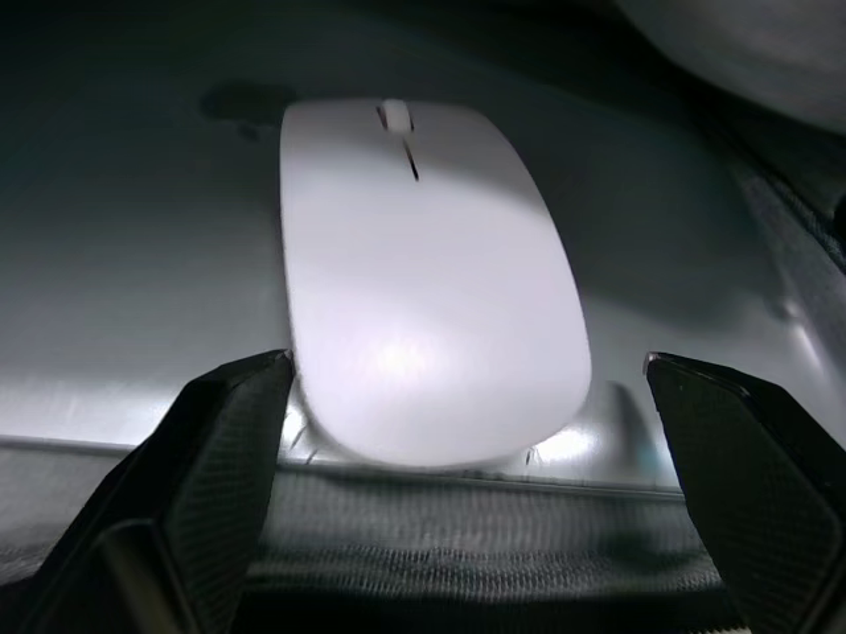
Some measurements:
Question: Looking at the white mouse @ (424,289), how wide is it? No need to be exact.
Answer: Around 6 cm across.

Question: How far is the white mouse @ (424,289) from where the picture was taken? No need to be exact.
Answer: I'd say 10 cm.

